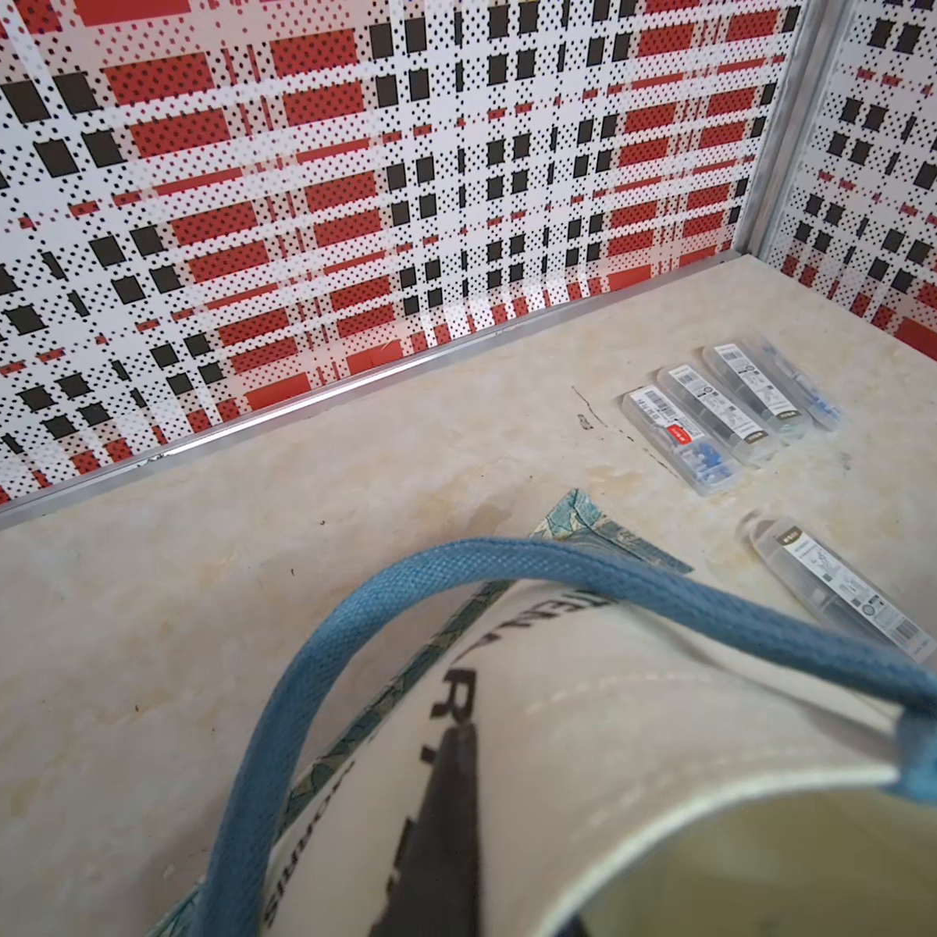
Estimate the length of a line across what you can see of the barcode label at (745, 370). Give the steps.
True size ≈ 10.6 cm
Opposite edges: (721, 345), (789, 417)
Apparent size = √((789 - 721)² + (417 - 345)²) = 99 px
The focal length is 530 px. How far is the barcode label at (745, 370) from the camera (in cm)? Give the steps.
Depth = focal length × true size / apparent size = 530 × 10.6 / 99 = 56.7 cm
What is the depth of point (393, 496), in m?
0.479
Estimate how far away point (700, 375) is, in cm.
54.7
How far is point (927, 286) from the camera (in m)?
0.612
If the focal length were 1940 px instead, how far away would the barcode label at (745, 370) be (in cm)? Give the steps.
Depth = focal length × true size / apparent size = 1940 × 10.6 / 99 = 207.7 cm
